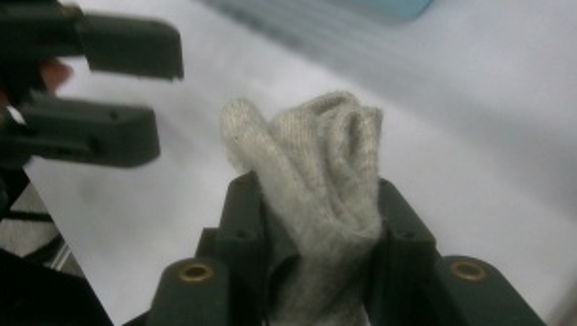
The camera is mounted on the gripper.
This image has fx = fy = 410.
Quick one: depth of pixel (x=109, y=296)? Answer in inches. Close to 8.4 inches.
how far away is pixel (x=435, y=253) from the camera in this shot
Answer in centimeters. I'd say 7.2 centimeters.
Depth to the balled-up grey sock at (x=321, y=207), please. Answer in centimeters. Roughly 8.0 centimeters.
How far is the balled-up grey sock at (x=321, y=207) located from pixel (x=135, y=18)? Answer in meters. I get 0.120 meters.
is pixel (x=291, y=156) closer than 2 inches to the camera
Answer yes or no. No.
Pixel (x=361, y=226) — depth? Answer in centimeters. Approximately 8.0 centimeters.
